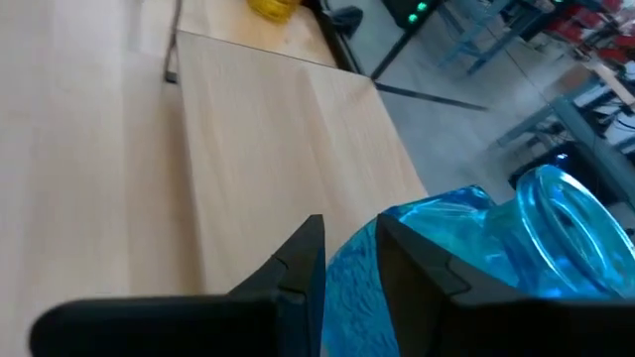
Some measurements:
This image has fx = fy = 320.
[request] What depth would a depth sensor at the camera report for pixel [619, 129]?
1: 4 feet
2: 7 feet
[reply] 2: 7 feet
[request] Pixel [613, 208] and pixel [491, 75]: which is further from the camera?
1: pixel [491, 75]
2: pixel [613, 208]
[reply] 1: pixel [491, 75]
[request] Estimate the camera's range to pixel [604, 189].
1: 3 feet
2: 4 feet
3: 7 feet
4: 2 feet
[reply] 3: 7 feet
